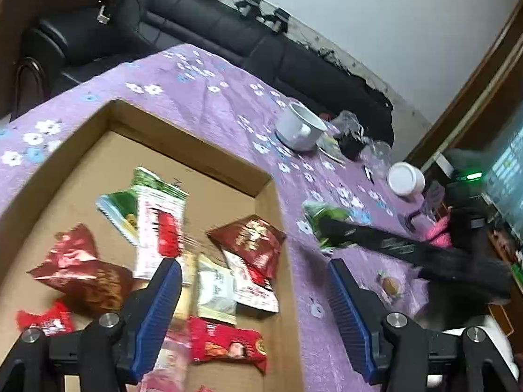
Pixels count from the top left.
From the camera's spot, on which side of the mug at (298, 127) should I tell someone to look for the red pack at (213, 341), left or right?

left

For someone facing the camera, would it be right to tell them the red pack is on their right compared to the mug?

yes

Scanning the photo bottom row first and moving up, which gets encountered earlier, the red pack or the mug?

the red pack

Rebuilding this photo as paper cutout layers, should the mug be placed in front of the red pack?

no

